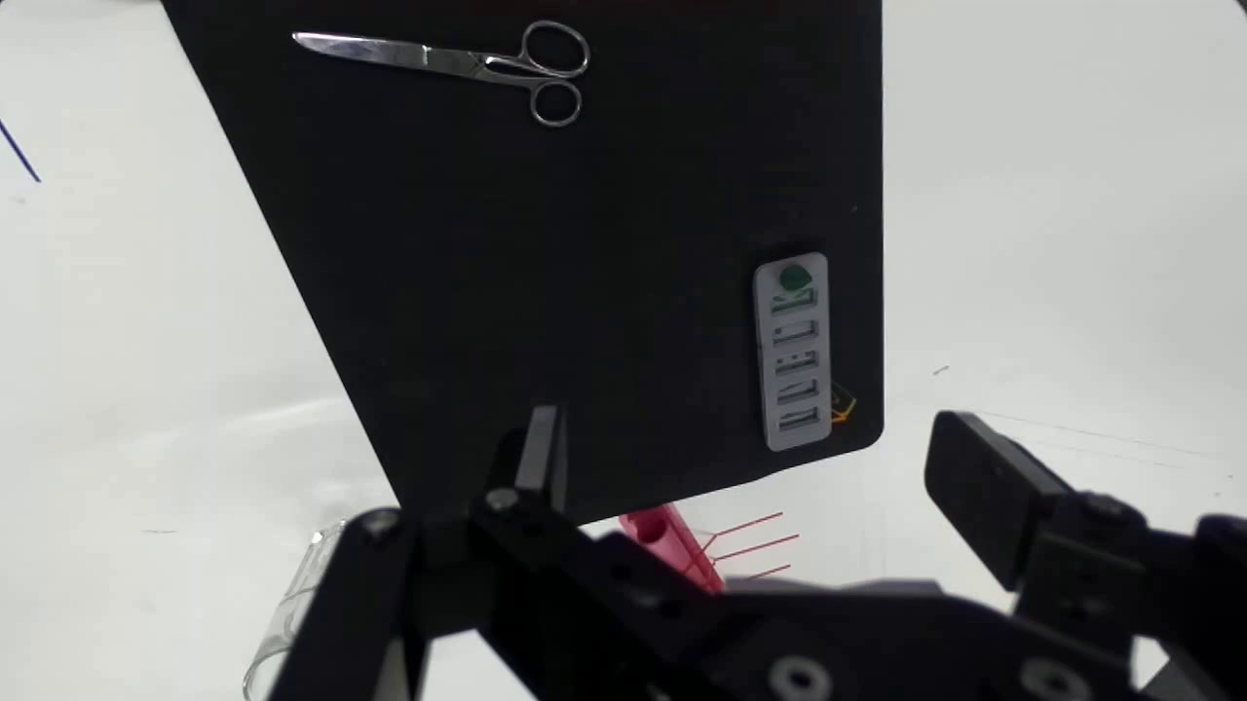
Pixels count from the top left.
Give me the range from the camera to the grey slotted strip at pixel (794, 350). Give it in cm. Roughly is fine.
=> The estimated depth of the grey slotted strip at pixel (794, 350) from the camera is 47 centimeters.
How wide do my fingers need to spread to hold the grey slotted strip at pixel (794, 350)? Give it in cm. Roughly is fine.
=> From the image, the width of the grey slotted strip at pixel (794, 350) is estimated at 5 centimeters.
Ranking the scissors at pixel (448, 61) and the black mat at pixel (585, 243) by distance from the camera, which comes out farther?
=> Measured from the camera, the farther of the scissors at pixel (448, 61) and the black mat at pixel (585, 243) is the black mat.
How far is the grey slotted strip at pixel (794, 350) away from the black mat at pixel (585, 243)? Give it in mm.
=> Between the grey slotted strip at pixel (794, 350) and the black mat at pixel (585, 243), the distance is 166 millimeters.
